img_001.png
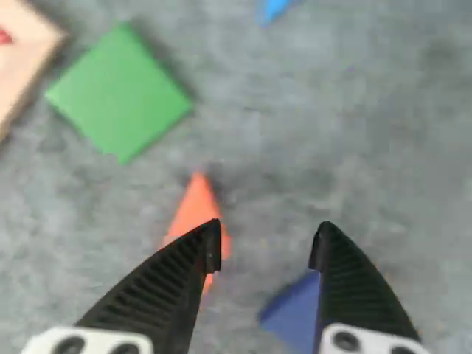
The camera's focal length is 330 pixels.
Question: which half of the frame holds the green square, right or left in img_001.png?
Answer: left

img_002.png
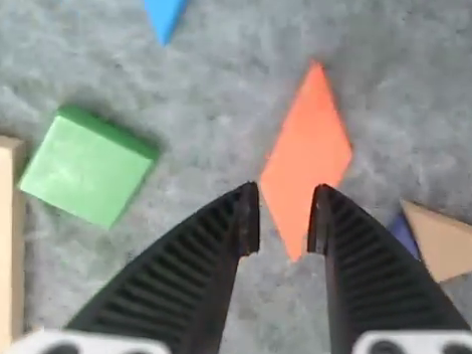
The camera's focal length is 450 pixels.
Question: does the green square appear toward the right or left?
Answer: left

